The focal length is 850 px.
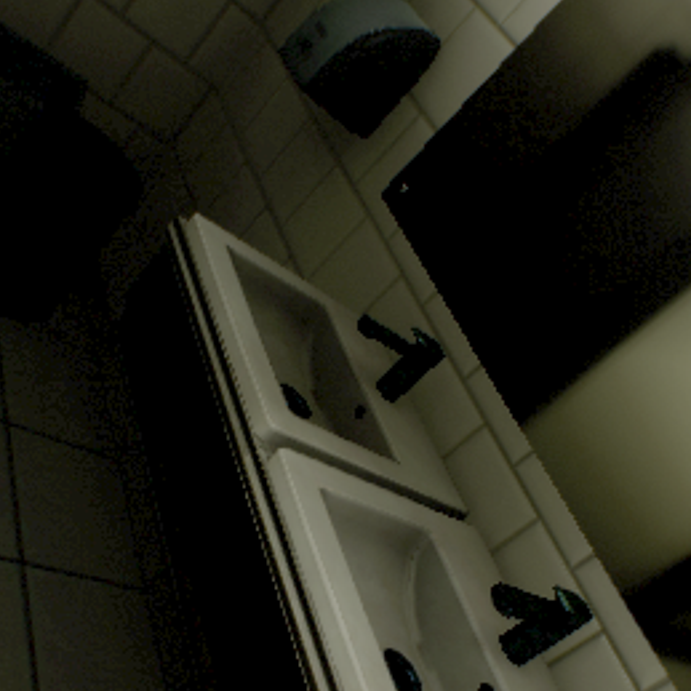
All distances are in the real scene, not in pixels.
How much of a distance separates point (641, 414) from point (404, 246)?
0.80m

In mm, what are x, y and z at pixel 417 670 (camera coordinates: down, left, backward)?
(544, -118, -1346)

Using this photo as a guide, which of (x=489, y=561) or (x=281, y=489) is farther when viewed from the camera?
(x=489, y=561)

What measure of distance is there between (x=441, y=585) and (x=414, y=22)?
1.49 m

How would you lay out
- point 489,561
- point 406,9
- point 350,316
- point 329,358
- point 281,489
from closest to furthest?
point 281,489
point 489,561
point 329,358
point 350,316
point 406,9

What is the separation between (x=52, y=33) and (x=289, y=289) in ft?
4.86

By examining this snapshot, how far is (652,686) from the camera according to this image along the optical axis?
4.37 ft

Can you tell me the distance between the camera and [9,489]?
2221 mm

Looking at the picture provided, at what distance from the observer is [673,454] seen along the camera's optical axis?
148cm

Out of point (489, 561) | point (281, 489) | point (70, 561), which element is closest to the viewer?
point (281, 489)

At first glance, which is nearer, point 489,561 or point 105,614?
point 489,561

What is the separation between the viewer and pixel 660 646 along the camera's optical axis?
135 cm

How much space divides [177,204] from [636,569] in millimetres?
2099

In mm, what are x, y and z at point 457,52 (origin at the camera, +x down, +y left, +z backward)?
(-693, -268, -2307)

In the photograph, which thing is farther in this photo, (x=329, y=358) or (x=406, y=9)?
(x=406, y=9)

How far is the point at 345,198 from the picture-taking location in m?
2.39

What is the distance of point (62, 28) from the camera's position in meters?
2.81

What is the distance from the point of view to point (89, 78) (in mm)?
2933

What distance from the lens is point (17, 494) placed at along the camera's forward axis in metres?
2.23

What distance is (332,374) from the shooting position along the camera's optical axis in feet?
6.00

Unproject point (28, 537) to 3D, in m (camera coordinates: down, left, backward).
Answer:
(0.51, 0.83, -2.14)

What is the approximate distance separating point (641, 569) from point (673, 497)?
13cm

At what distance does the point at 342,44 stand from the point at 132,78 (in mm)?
999
